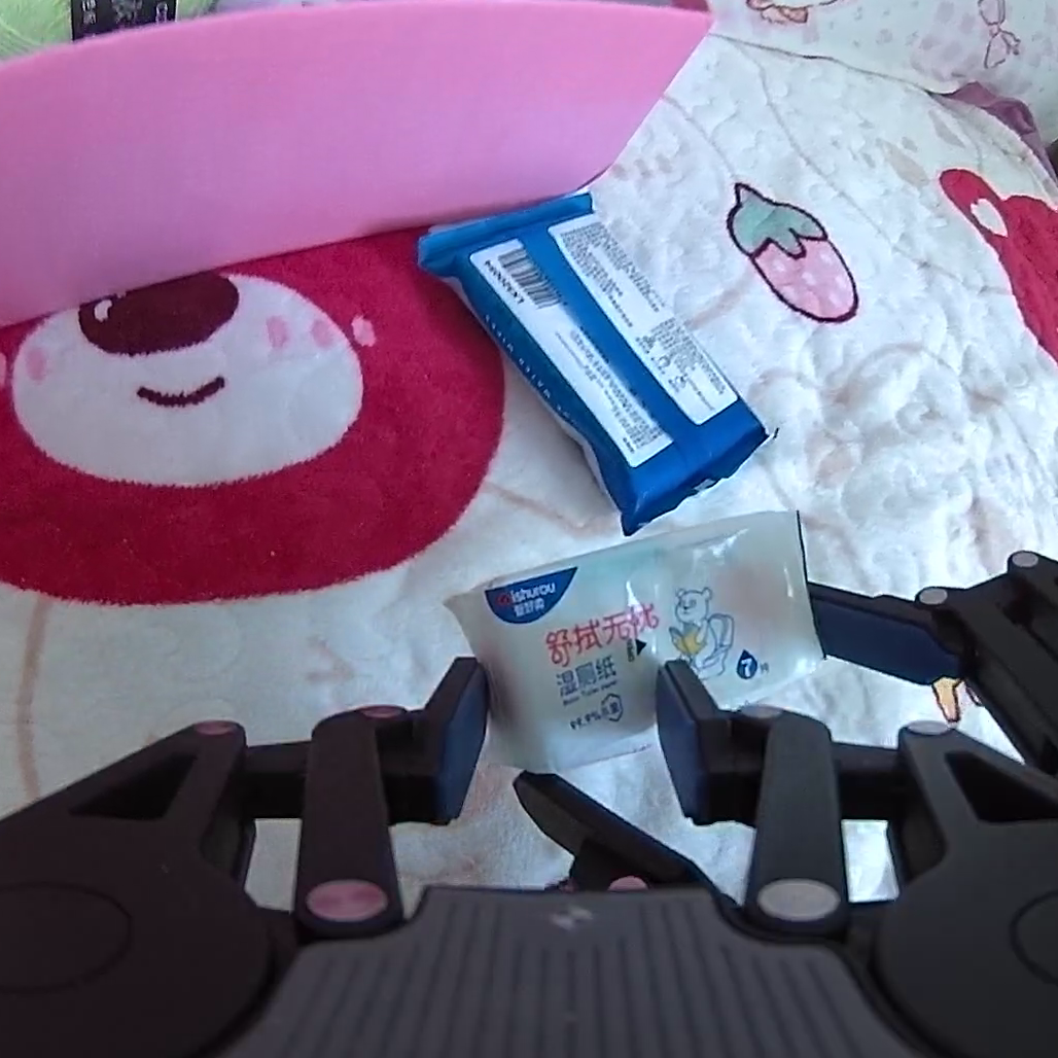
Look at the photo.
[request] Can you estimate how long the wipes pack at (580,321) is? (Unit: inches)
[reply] 4.8
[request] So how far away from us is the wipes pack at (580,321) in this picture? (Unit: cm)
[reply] 25.7
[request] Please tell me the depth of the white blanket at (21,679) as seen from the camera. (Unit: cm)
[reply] 16.4
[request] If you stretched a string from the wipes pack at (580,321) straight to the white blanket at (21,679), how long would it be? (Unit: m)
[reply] 0.209
